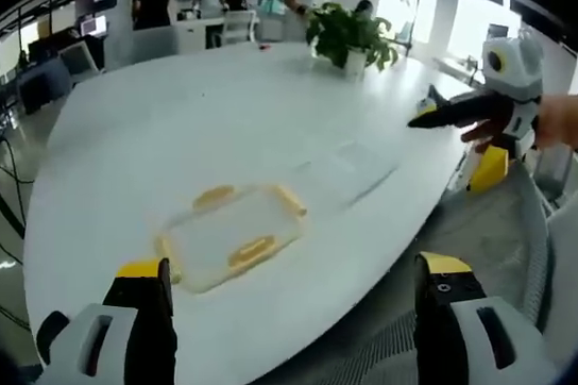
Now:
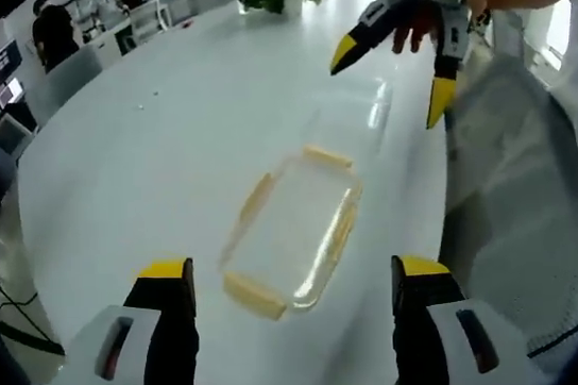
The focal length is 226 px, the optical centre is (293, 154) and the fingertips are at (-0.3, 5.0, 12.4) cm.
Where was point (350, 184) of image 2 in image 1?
[291, 227]
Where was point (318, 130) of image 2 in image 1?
[298, 176]
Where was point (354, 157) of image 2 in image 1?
[310, 209]
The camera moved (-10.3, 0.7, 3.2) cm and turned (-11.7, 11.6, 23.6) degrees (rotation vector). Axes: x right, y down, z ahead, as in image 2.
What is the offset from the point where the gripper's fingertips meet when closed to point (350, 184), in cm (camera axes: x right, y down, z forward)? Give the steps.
In image 1: (291, 227)
Lens distortion: small
With the camera's turn undone = (291, 227) rotated by (11.7, -11.6, -23.6) degrees = (266, 184)
Disparity in x = 266 - 350 = -84 px
Pixels from centre = 266 - 293 = -27 px
Depth = (focal length * move right - pixels from centre * move ahead) / disparity = (226 * (-10.3) - (-27) * 3.2) / (-84) = (-2327.8 - (-86.4)) / (-84) = -2241.4 / (-84) = 26.7 cm
Right of the camera ~ 6.8 cm
Down from the camera ~ 3.7 cm
From the fingertips = (right, down, depth) - fingertips = (6.8, 3.7, 26.7) - (-0.3, 5.0, 12.4) = (7.1, -1.3, 14.3) cm
If I closed now, would that point be between the fingertips? no
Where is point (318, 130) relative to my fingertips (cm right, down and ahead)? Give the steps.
In image 1: (298, 176)
Lens distortion: small
With the camera's turn undone = (298, 176) rotated by (11.7, -11.6, -23.6) degrees = (252, 136)
Disparity in x = 252 - 318 = -66 px
Pixels from centre = 252 - 293 = -41 px
Depth = (focal length * move right - pixels from centre * move ahead) / disparity = (226 * (-10.3) - (-41) * 3.2) / (-66) = (-2327.8 - (-131.2)) / (-66) = -2196.6 / (-66) = 33.3 cm
Right of the camera = (x - centre x) * depth / focal length = (318 - 293) * 33.3 / 226 = 3.7 cm
Down from the camera = (y - centre y) * depth / focal length = (130 - 154) * 33.3 / 226 = -3.5 cm
From the fingertips = (right, down, depth) - fingertips = (3.7, -3.5, 33.3) - (-0.3, 5.0, 12.4) = (4.0, -8.5, 20.9) cm
If I closed now, would that point be between the fingertips? no
